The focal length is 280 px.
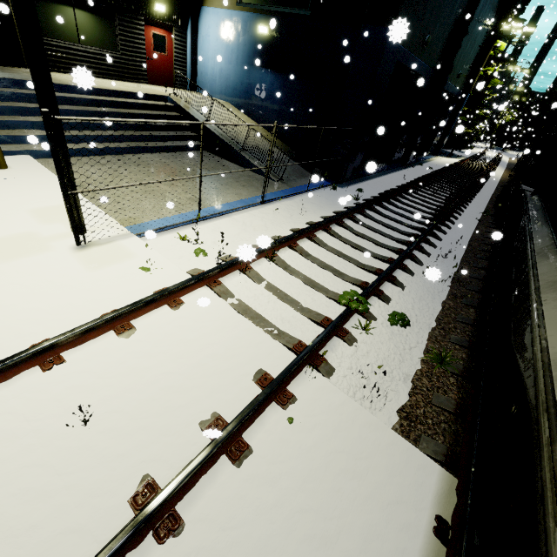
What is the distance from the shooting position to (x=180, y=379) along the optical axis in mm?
3205

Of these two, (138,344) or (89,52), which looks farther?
(89,52)

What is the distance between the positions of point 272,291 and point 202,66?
50.5 feet

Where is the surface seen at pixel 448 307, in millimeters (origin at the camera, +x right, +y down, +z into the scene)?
(3522, 604, 5766)

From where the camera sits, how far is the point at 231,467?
8.51 feet

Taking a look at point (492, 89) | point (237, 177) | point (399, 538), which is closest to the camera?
point (399, 538)

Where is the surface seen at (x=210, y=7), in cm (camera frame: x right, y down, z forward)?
(-321, -1272, 1307)

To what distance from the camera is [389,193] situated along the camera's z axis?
10.8 meters

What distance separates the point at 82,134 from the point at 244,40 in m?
8.76

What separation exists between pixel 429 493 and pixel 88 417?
3429 mm

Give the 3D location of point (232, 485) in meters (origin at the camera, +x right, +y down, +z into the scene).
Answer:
(-0.41, 1.84, 2.48)

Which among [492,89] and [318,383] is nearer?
[318,383]

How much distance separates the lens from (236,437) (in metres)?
2.79

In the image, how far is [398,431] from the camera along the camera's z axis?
3.36 m

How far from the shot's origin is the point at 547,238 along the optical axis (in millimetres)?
4938

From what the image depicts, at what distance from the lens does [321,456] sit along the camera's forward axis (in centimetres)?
282

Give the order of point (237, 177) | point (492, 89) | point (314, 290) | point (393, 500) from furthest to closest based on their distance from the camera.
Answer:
point (492, 89)
point (237, 177)
point (314, 290)
point (393, 500)

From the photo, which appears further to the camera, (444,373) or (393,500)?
(444,373)

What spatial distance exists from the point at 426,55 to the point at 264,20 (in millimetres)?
8118

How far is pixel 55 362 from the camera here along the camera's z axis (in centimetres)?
304

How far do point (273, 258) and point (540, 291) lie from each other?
160 inches

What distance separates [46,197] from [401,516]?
7.90 m

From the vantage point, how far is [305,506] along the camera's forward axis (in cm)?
248
